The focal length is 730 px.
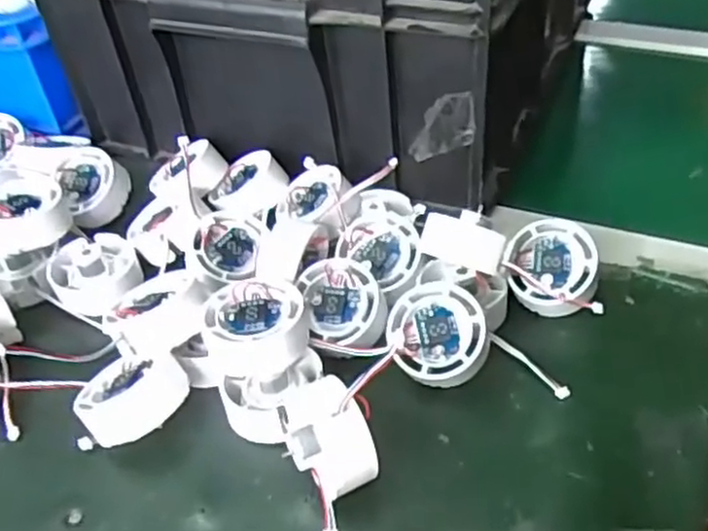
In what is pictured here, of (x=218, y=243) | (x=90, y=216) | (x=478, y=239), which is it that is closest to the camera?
(x=478, y=239)

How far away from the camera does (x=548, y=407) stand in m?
0.381

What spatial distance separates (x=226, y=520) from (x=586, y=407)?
0.193 m

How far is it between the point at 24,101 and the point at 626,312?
487 millimetres

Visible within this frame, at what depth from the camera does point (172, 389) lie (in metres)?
0.391

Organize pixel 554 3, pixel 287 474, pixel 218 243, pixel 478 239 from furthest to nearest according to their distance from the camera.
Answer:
pixel 554 3 > pixel 218 243 > pixel 478 239 > pixel 287 474

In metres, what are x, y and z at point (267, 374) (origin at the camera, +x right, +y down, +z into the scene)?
(-0.044, 0.057, 0.379)

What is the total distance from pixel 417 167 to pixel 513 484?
23.5 cm

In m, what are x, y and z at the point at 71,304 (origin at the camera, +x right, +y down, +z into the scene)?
(-0.180, 0.025, 0.476)

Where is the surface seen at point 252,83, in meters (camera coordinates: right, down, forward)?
(-0.077, -0.138, 0.556)

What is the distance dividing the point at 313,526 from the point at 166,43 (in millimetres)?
337

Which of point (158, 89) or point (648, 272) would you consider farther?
point (158, 89)

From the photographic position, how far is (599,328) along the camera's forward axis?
42.2cm

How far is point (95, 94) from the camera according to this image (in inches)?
23.22

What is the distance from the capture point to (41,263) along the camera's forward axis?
0.494 m

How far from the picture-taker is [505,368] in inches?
15.99

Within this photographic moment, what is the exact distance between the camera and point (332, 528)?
345 millimetres

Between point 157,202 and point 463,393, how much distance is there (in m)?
0.257

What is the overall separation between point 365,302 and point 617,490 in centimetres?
16.7

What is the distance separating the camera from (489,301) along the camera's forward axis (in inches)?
16.87

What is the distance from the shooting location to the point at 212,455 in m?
0.382

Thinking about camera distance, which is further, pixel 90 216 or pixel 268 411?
pixel 90 216
